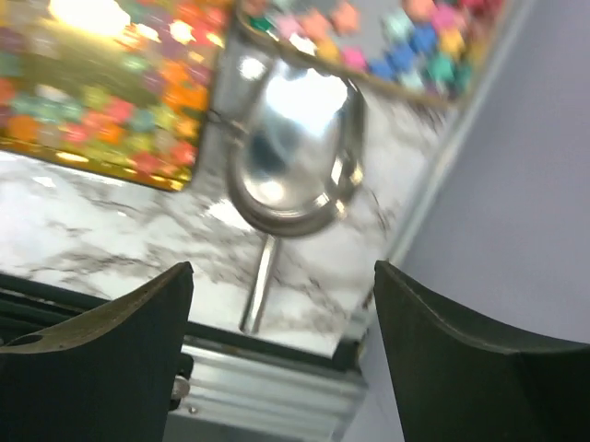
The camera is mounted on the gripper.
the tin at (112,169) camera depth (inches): 11.9
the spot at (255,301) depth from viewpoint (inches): 14.9
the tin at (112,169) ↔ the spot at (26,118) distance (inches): 3.0
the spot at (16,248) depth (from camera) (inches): 12.9
